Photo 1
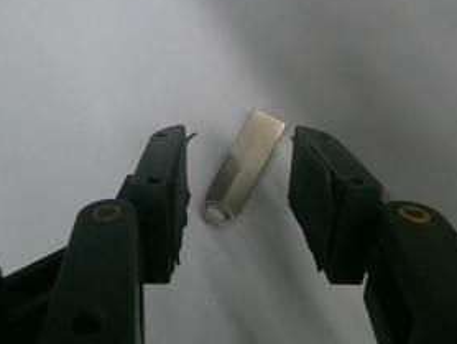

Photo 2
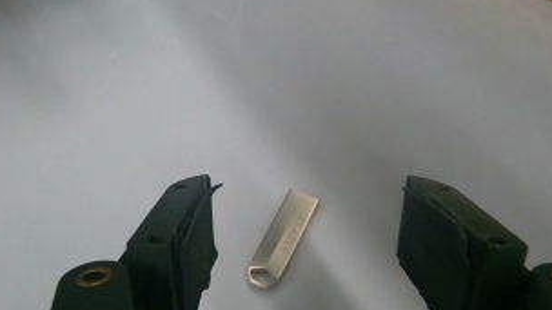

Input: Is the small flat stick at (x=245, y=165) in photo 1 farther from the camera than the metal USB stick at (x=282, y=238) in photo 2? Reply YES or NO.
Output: NO.
